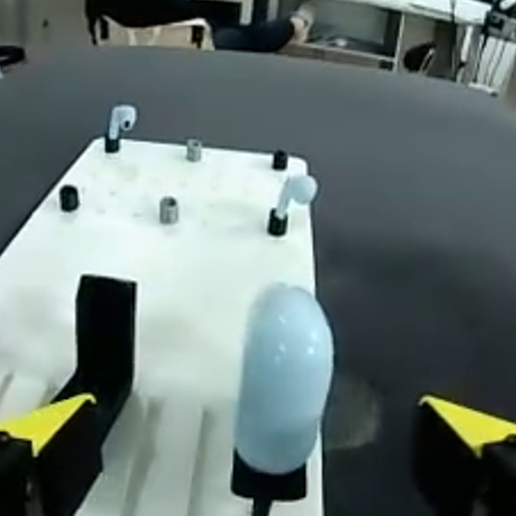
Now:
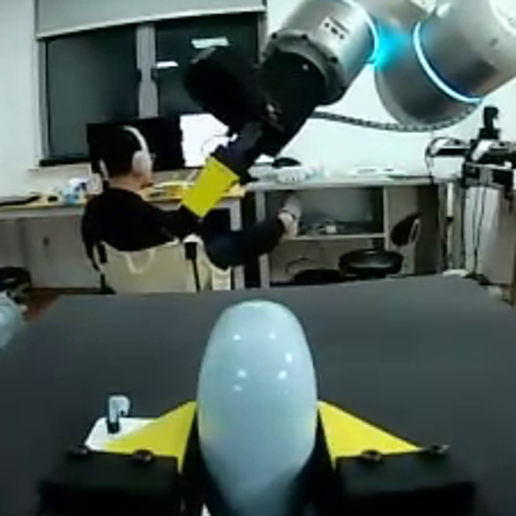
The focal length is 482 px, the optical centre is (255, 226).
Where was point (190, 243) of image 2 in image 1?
[197, 26]
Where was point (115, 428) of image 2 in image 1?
[114, 146]
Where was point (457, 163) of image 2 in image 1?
[482, 9]
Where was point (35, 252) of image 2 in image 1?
[32, 32]
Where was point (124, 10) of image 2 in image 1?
out of view
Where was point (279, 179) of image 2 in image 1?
out of view
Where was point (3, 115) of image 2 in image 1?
out of view
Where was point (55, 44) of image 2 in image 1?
out of view
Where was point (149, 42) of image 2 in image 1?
out of view
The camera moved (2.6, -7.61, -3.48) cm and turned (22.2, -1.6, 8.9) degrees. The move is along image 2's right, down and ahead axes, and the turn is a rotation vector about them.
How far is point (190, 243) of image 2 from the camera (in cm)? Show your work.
In image 1: (197, 26)
Lens distortion: too large to triangulate
Estimated depth ~ 172.3 cm
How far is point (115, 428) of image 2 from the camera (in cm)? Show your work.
In image 1: (114, 146)
Lens distortion: too large to triangulate
Estimated depth ~ 36.1 cm
